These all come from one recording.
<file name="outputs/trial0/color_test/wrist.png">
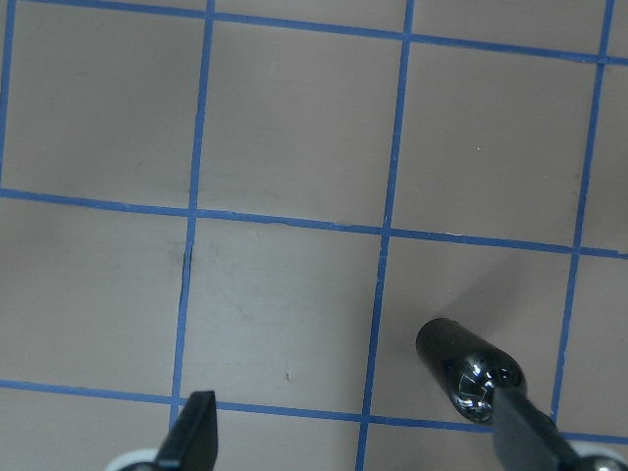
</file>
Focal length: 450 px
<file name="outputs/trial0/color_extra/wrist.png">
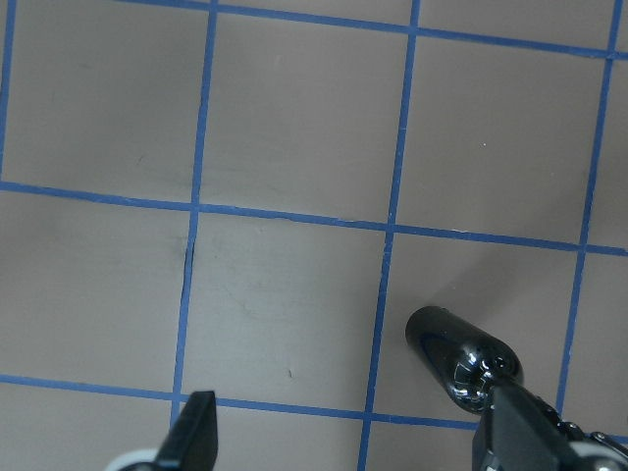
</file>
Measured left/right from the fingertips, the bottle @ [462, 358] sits 12.0 cm to the right.
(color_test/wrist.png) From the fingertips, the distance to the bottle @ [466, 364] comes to 29.4 cm.
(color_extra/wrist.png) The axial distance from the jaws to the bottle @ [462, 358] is 24.8 cm.
